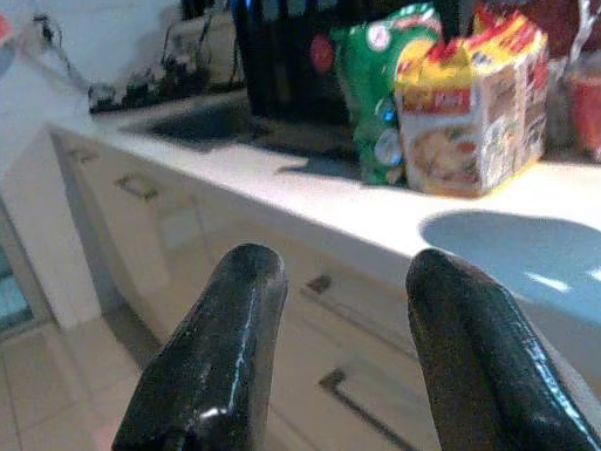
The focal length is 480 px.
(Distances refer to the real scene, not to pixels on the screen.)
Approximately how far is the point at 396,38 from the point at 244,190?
9.07 inches

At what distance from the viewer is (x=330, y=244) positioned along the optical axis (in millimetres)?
428

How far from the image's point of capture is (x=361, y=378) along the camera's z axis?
0.483m

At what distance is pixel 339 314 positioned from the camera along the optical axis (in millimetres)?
467

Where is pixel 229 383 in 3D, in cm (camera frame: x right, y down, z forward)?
(-0.9, 2.0, 6.1)

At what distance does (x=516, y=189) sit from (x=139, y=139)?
0.724m

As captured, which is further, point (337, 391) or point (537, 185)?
point (337, 391)

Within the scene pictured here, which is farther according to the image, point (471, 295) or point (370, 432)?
point (370, 432)

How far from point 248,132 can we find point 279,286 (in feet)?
2.528

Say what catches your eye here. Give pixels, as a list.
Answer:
- black appliance (315, 29)

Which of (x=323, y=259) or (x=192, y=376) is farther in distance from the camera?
(x=323, y=259)

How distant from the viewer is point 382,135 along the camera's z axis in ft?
1.506

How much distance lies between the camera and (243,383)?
6.2 cm

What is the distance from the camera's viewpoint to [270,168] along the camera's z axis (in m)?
0.613

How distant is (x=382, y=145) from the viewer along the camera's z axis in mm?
464

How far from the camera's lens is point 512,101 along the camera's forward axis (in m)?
0.403

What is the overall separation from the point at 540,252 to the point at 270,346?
0.960ft

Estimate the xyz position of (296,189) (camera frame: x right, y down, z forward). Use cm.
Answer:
(-0.4, -4.0, 51.8)
